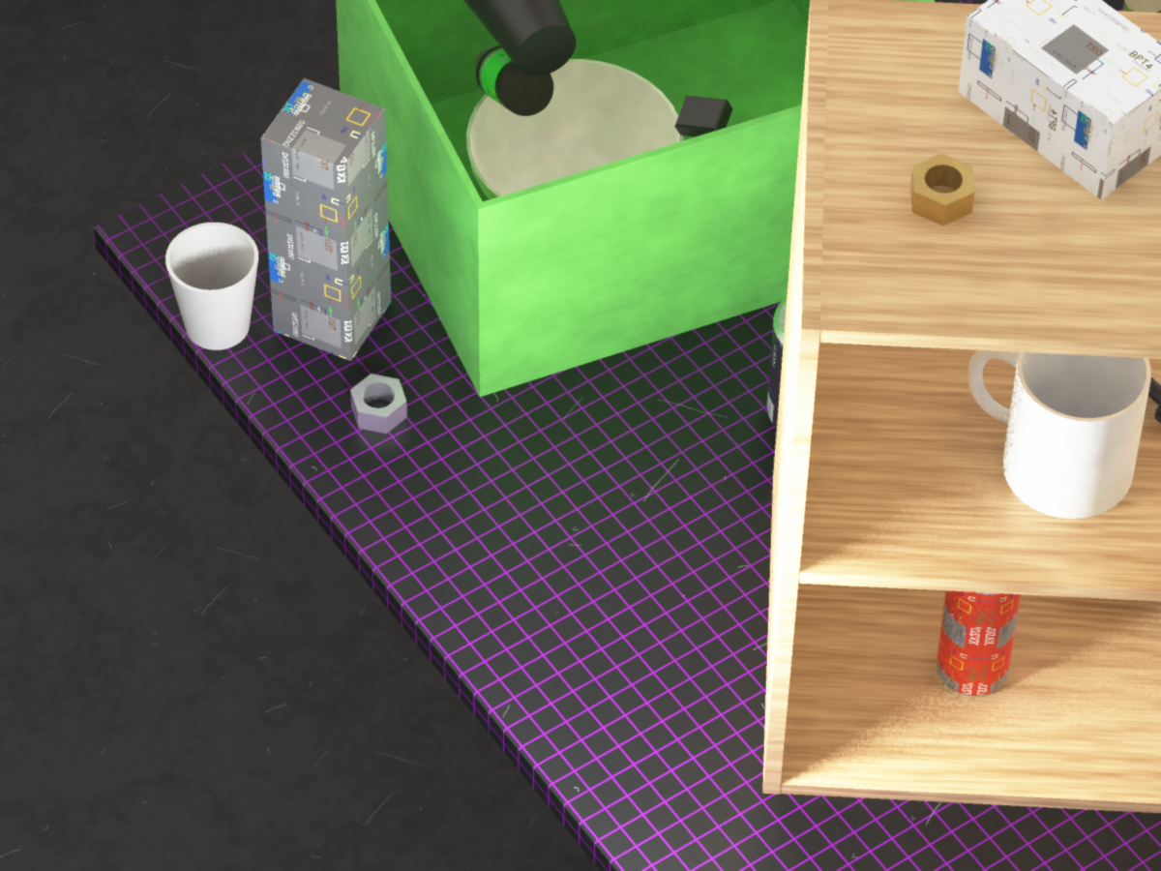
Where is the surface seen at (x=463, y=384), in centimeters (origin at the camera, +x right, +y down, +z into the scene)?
(-9.0, -3.9, 341.8)

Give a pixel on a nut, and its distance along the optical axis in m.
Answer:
(945, 176), 2.843 m

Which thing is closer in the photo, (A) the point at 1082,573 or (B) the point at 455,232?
(A) the point at 1082,573

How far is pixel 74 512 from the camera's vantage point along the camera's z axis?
441.4cm

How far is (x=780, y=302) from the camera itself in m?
3.47

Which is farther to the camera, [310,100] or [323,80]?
[323,80]

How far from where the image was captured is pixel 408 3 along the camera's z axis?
349.1 cm

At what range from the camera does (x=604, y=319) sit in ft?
11.15

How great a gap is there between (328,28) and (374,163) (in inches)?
60.36

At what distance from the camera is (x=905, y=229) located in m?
2.83

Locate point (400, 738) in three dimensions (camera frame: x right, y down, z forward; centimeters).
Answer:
(-17.3, 29.1, 425.1)

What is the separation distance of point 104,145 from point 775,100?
1.30 metres

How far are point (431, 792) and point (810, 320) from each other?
59.84 inches

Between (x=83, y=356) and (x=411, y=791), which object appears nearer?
(x=411, y=791)

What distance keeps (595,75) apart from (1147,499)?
0.72m

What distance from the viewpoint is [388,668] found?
4.30 meters

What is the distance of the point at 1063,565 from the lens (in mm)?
2984

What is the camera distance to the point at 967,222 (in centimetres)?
283.2
